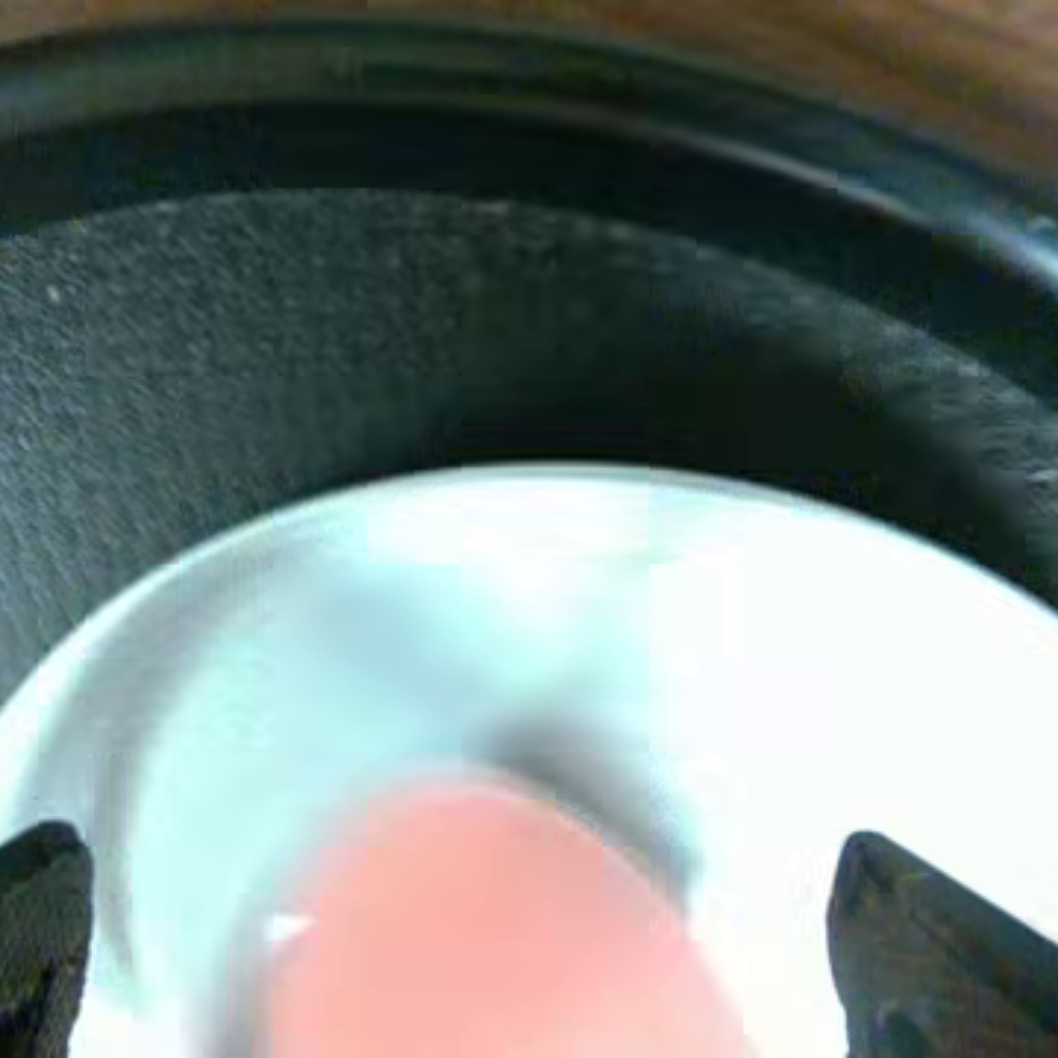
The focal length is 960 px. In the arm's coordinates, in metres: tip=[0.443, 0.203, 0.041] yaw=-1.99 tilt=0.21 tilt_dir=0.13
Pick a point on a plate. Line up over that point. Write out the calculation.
Plate: at (933, 706)
Spot straight below the gripper: (486, 705)
Offset right in the image ≈ 0.058 m
Offset up in the image ≈ 0.006 m
Image right, in the arm's axes = (cos(yaw), sin(yaw)) = (cos(-1.99), sin(-1.99)) = (-0.407, -0.913)
Image up, in the arm's axes = (-sin(yaw), cos(yaw)) = (0.913, -0.407)
Move = offset right * image right + offset up * image up = 0.058 * (-0.407, -0.913) + 0.006 * (0.913, -0.407) = (-0.018, -0.055) m
Target = tip + move = (0.443, 0.203) + (-0.018, -0.055) = (0.425, 0.148) m
Distance to move = sqrt((-0.018)^2 + (-0.055)^2) = 0.058 m
Lined up to begin with (within 0.02 m)? 0.058 >= 0.02, so no
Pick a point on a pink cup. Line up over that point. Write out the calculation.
Pink cup: at (480, 927)
Spot straight below the gripper: (486, 705)
Offset right in the image ≈ -0.001 m
Offset up in the image ≈ -0.038 m
Image right, in the arm's axes = (cos(yaw), sin(yaw)) = (cos(-1.99), sin(-1.99)) = (-0.407, -0.913)
Image up, in the arm's axes = (-sin(yaw), cos(yaw)) = (0.913, -0.407)
Move = offset right * image right + offset up * image up = -0.001 * (-0.407, -0.913) + (-0.038) * (0.913, -0.407) = (-0.034, 0.016) m
Target = tip + move = (0.443, 0.203) + (-0.034, 0.016) = (0.409, 0.219) m
Distance to move = sqrt((-0.034)^2 + 0.016^2) = 0.038 m
Lined up to begin with (within 0.02 m)? 0.038 >= 0.02, so no
